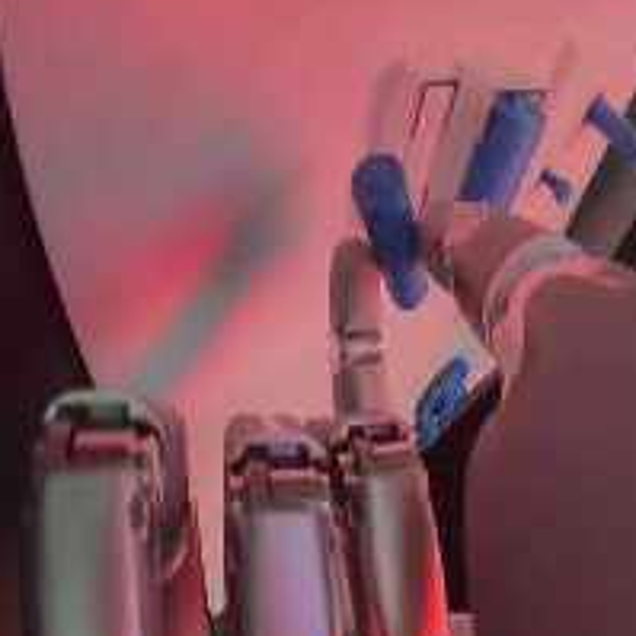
<question>Give the 3D distance separating the surface at column 394, row 11 and the surface at column 139, row 222. Reply in plain English.</question>
<answer>I get 0.092 meters.</answer>
<question>Going by depth from the camera, is the surface at column 554, row 49 the nearer one relative to the surface at column 139, row 222?</question>
<answer>No</answer>
<question>Please tell me the depth of the surface at column 225, row 305 as seen from the camera. Reply in plain English.</question>
<answer>Close to 0.157 meters.</answer>
<question>Quick one: depth of the surface at column 62, row 333? Reply in plain English.</question>
<answer>Depth: 0.121 meters.</answer>
<question>Please report the distance between the lens and the surface at column 394, row 11. Reply in plain English.</question>
<answer>0.126 meters or so.</answer>
